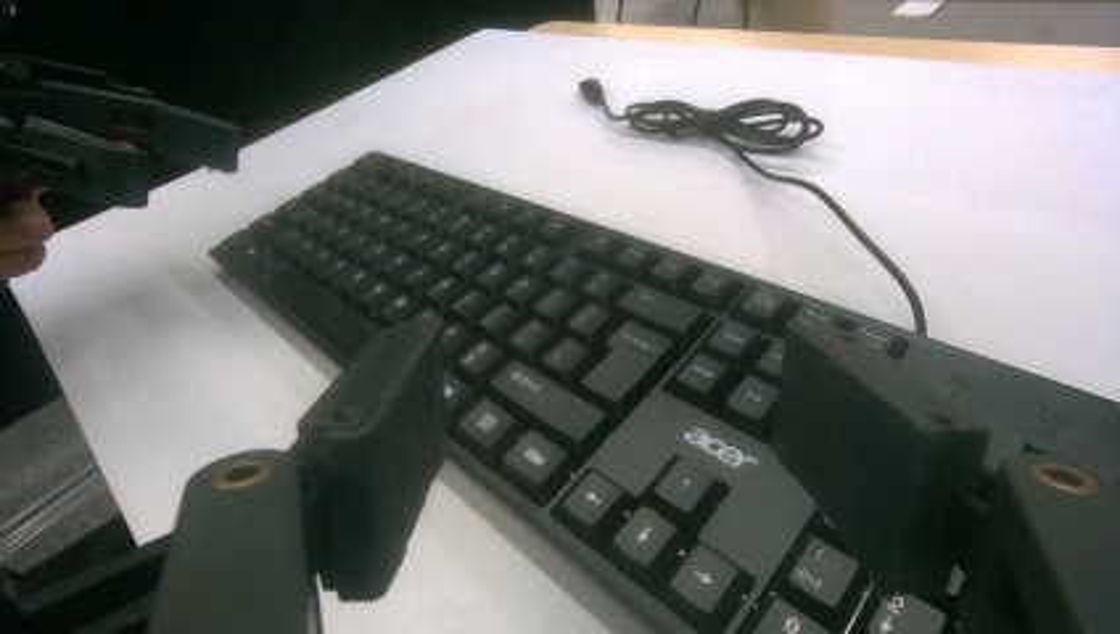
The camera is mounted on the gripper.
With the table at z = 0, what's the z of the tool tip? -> 9.1 cm
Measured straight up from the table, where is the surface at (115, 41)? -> 9.7 cm
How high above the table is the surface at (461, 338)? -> 2.0 cm
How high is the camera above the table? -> 17.1 cm
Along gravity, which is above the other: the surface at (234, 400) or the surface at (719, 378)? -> The surface at (719, 378)
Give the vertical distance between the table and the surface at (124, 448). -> 0.0 cm
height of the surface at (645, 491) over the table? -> 1.7 cm
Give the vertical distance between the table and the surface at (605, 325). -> 2.1 cm
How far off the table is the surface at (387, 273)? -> 2.0 cm
